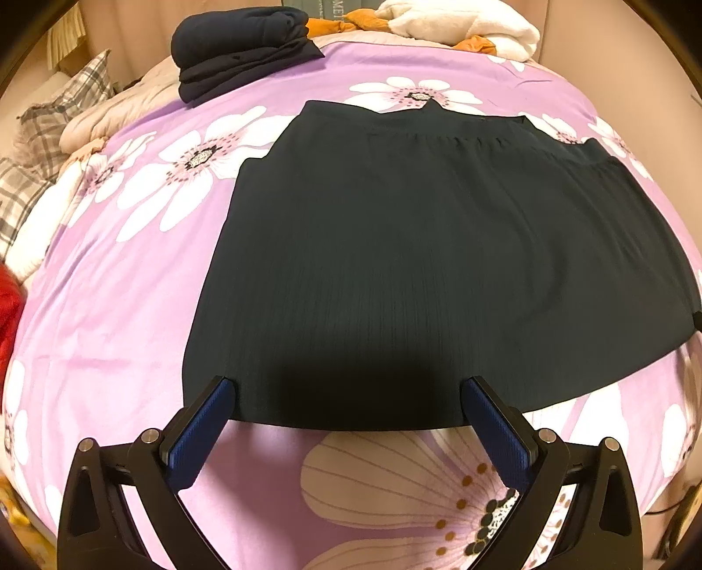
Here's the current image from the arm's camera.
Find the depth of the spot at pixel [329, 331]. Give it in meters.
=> 0.126
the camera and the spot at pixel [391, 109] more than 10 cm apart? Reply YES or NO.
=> YES.
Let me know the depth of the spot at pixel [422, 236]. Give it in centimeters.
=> 15.5
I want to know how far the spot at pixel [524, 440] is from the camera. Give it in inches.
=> 2.4
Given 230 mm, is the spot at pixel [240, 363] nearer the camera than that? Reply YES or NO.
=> YES.
